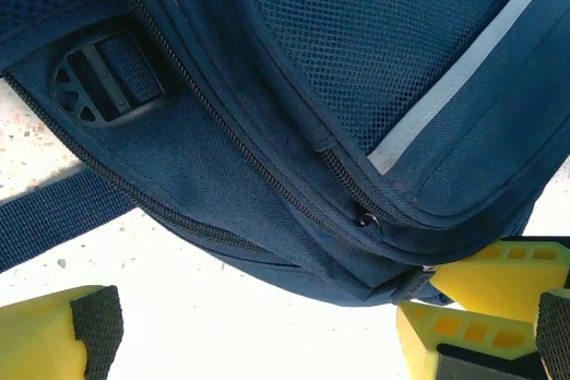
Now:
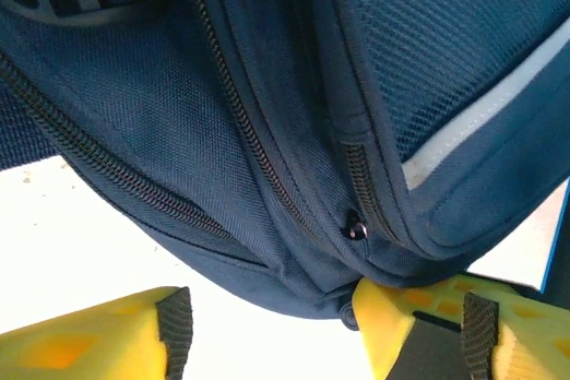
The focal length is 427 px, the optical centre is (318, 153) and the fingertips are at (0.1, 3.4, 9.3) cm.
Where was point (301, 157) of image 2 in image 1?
[299, 171]
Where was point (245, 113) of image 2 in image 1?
[248, 151]
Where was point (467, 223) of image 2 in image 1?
[461, 191]
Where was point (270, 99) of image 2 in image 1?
[262, 136]
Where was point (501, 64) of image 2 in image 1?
[448, 56]
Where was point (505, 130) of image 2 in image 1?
[474, 106]
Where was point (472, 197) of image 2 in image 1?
[459, 168]
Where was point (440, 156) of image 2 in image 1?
[406, 141]
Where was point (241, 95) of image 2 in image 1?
[241, 139]
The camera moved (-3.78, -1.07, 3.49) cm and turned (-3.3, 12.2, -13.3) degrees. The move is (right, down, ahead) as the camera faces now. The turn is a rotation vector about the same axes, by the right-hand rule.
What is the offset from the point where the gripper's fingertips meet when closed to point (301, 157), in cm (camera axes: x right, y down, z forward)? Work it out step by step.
Same point in image 1: (299, 171)
Lens distortion: small
Corrected for the turn = (299, 171) rotated by (3.3, -12.2, 13.3) degrees = (206, 131)
Shift in x = 206 - 301 = -95 px
Pixels from centre = 206 - 318 = -112 px
Depth = (focal length * move right - pixels from centre * move ahead) / shift = (427 * (-3.78) - (-112) * 3.49) / (-95) = (-1614.06 - (-390.88)) / (-95) = -1223.18 / (-95) = 12.9 cm
Right of the camera = (x - centre x) * depth / focal length = (301 - 318) * 12.9 / 427 = -0.5 cm
Down from the camera = (y - centre y) * depth / focal length = (157 - 153) * 12.9 / 427 = 0.1 cm
From the fingertips = (right, down, depth) - fingertips = (-0.5, 0.1, 12.9) - (0.1, 3.4, 9.3) = (-0.6, -3.3, 3.6) cm
Is that point where the fingertips would close? no
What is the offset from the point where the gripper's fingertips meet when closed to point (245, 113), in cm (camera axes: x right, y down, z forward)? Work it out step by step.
Same point in image 1: (248, 151)
Lens distortion: small
Corrected for the turn = (248, 151) rotated by (3.3, -12.2, 13.3) degrees = (156, 98)
Shift in x = 156 - 245 = -89 px
Pixels from centre = 156 - 318 = -162 px
Depth = (focal length * move right - pixels from centre * move ahead) / shift = (427 * (-3.78) - (-162) * 3.49) / (-89) = (-1614.06 - (-565.38)) / (-89) = -1048.68 / (-89) = 11.8 cm
Right of the camera = (x - centre x) * depth / focal length = (245 - 318) * 11.8 / 427 = -2.0 cm
Down from the camera = (y - centre y) * depth / focal length = (113 - 153) * 11.8 / 427 = -1.1 cm
From the fingertips = (right, down, depth) - fingertips = (-2.0, -1.1, 11.8) - (0.1, 3.4, 9.3) = (-2.1, -4.5, 2.5) cm
Is that point where the fingertips would close? no
